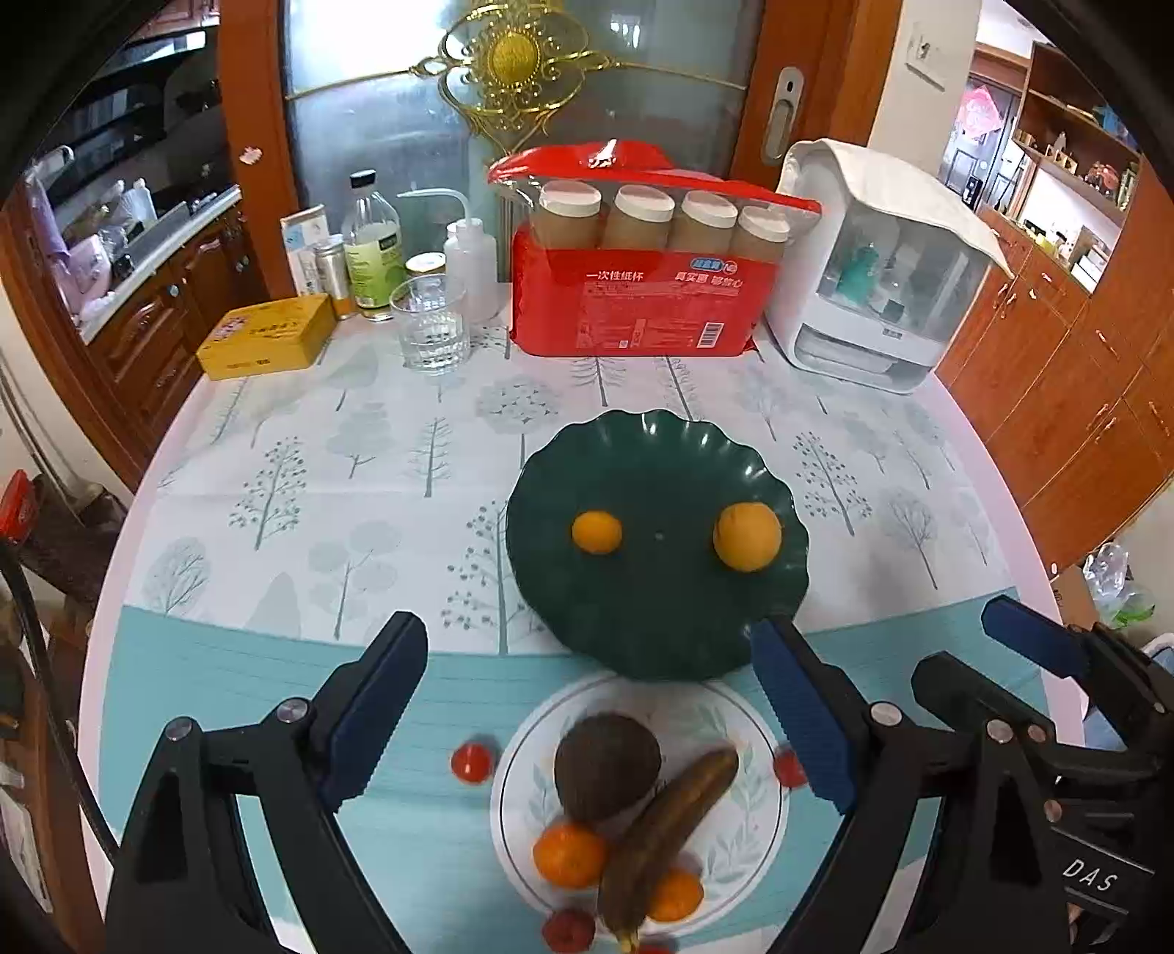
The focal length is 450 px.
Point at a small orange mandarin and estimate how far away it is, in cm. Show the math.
Location: (596, 533)
Edge pixels: (571, 532), (622, 532)
Size in pixels = 622 - 571 = 51 px
True size ≈ 3.7 cm
Depth = focal length × true size / size in pixels = 450 × 3.7 / 51 = 32.6 cm
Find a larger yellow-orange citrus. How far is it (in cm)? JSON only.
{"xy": [747, 538], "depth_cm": 31.6}
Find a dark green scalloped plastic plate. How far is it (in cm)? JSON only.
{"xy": [646, 456], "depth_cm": 39.7}
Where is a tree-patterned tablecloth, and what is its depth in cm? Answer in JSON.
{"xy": [353, 470], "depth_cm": 37.4}
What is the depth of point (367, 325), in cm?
50.5
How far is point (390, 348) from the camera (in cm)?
47.9
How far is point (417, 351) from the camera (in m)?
0.434
